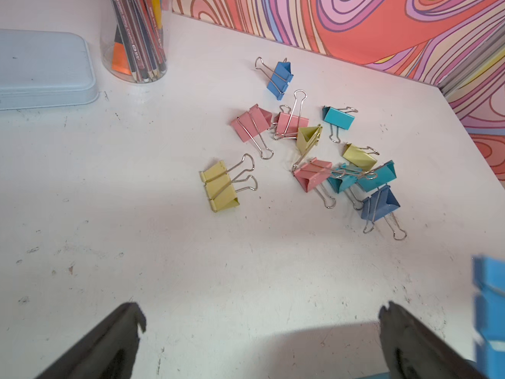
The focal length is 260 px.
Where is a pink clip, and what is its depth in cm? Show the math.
Pixel: (314, 172)
Edges: (299, 183), (329, 162)
Span in the image = √((329 − 299)² + (183 − 162)²) = 37 px
Actual span ≈ 5.5 cm
Depth = focal length × actual span ÷ span in the image = 260 × 5.5 ÷ 37 = 38.6 cm
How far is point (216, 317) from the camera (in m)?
0.249
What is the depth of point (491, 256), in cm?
44.3
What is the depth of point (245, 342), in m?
0.247
